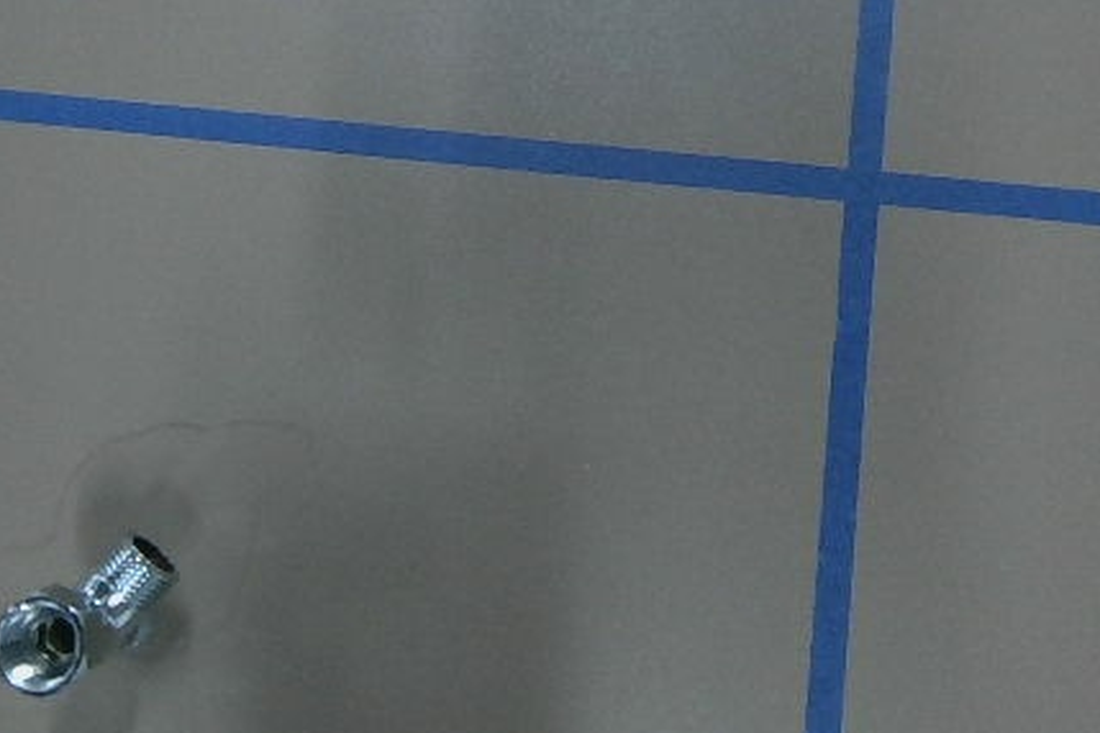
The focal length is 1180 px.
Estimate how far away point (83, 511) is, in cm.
35.8
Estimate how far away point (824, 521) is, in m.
0.341
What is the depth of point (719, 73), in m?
0.361
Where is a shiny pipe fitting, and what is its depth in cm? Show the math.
Position in the image: (60, 629)
Edge pixels: (64, 588), (109, 654)
Apparent size = √((109 - 64)² + (654 - 588)²) = 80 px
Physical size ≈ 2.1 cm
Depth = focal length · physical size / apparent size = 1180 · 2.1 / 80 = 31.0 cm
